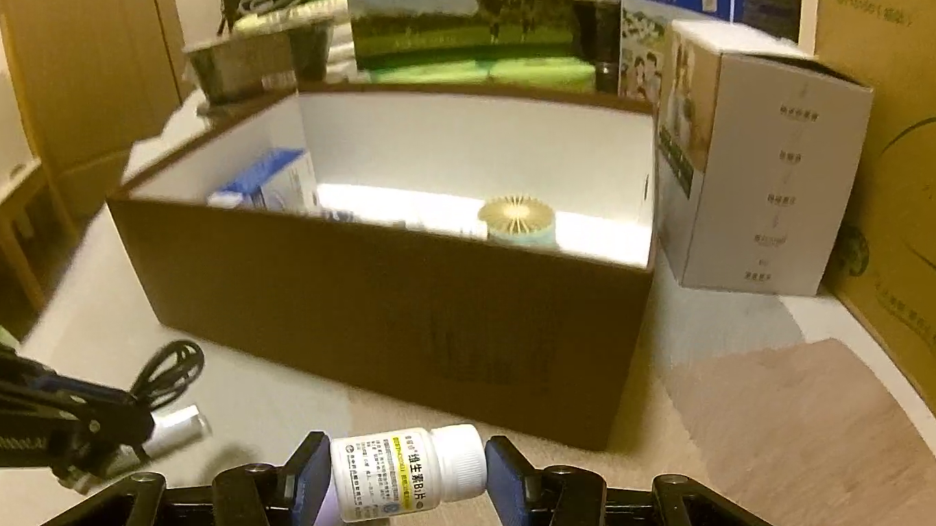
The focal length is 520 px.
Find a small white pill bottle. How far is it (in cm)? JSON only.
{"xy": [411, 470], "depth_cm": 12.5}
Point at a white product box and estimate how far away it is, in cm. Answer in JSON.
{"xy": [761, 132], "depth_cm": 26.1}
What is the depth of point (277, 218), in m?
0.242
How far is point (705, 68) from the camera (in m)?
0.262
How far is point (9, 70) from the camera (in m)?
1.072
